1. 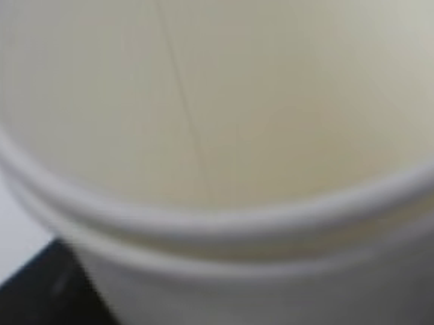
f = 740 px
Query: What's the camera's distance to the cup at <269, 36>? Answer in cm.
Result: around 12.5 centimeters
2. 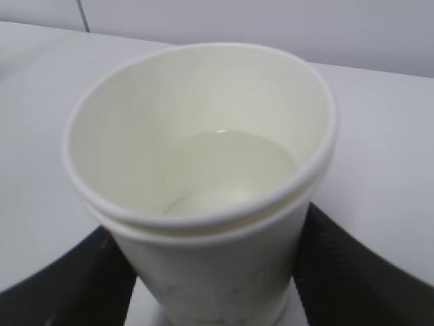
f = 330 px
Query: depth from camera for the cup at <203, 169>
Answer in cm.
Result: around 14.0 centimeters
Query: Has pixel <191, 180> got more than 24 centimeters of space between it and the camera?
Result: no
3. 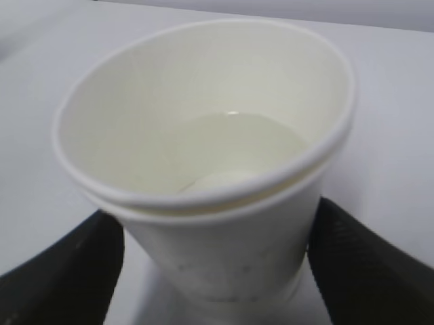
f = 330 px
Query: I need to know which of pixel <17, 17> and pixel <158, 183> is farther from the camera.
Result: pixel <17, 17>
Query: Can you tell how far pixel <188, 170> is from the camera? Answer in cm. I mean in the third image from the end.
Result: around 13.7 centimeters
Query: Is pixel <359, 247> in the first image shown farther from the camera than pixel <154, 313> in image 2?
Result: no
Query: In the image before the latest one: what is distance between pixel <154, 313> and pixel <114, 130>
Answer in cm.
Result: around 7.7 centimeters
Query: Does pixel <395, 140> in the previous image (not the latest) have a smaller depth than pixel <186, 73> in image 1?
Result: no
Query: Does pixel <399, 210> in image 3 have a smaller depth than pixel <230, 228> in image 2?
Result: no
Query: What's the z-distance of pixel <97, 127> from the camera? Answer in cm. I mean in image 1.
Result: around 11.4 centimeters
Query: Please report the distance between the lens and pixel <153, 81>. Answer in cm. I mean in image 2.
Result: around 11.3 centimeters
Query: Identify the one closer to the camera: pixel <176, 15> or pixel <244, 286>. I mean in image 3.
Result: pixel <244, 286>
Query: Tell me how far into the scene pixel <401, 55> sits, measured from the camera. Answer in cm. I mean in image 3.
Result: around 23.5 centimeters
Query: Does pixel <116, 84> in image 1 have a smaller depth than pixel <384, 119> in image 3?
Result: yes
